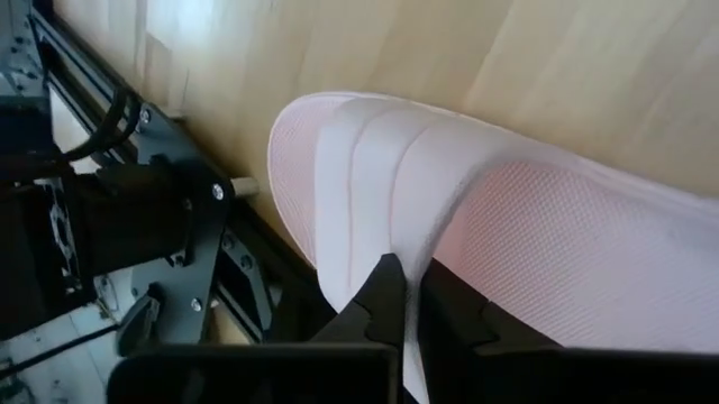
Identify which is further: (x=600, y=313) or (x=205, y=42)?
(x=205, y=42)

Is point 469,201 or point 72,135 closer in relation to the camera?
point 469,201

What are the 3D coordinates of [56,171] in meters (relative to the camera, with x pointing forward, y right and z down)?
(0.194, -0.165, -0.020)

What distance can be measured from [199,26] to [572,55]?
234mm

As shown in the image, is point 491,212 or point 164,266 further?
point 164,266

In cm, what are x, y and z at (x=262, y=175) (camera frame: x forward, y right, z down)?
(23.0, -6.3, -2.0)

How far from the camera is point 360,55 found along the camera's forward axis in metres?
0.170

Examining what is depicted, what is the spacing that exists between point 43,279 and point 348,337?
194mm

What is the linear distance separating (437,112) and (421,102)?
0.015 meters

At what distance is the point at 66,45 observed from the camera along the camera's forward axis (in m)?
0.385

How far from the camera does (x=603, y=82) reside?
115mm

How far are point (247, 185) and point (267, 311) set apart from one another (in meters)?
0.078

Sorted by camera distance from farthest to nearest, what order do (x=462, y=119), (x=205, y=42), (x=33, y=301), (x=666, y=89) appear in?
(x=205, y=42), (x=33, y=301), (x=462, y=119), (x=666, y=89)

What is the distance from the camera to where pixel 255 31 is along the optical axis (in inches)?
8.40

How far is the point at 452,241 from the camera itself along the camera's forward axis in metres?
0.152

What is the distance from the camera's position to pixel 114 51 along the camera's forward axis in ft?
1.102

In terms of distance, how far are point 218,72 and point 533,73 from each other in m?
0.198

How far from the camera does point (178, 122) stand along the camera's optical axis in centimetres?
27.7

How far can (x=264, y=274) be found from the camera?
210 millimetres

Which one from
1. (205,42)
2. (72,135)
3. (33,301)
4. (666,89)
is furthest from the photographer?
(72,135)

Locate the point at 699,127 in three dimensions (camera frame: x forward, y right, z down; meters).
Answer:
(0.103, 0.096, -0.023)

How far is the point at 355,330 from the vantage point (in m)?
0.061

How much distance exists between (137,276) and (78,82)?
0.813ft
